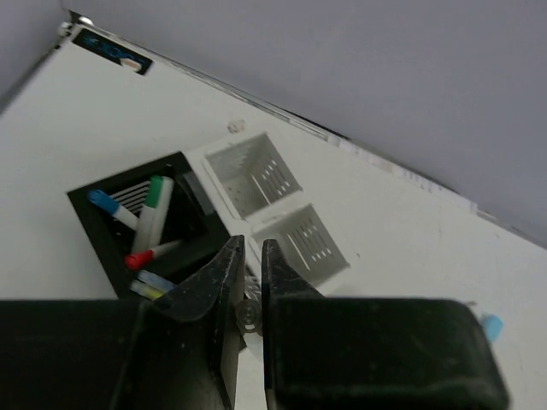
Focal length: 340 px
**Question:** Depth of the spot at pixel column 462, row 123 from the viewer?
A) 184 cm B) 95 cm C) 49 cm
**Answer:** C

**Question:** From where this photo was taken, how far away is the spot at pixel column 359, row 90?
A) 208 cm B) 102 cm C) 50 cm
**Answer:** C

**Question:** distance from camera to the spot at pixel column 307, row 250?
A) 388 cm B) 40 cm C) 181 cm D) 85 cm
**Answer:** B

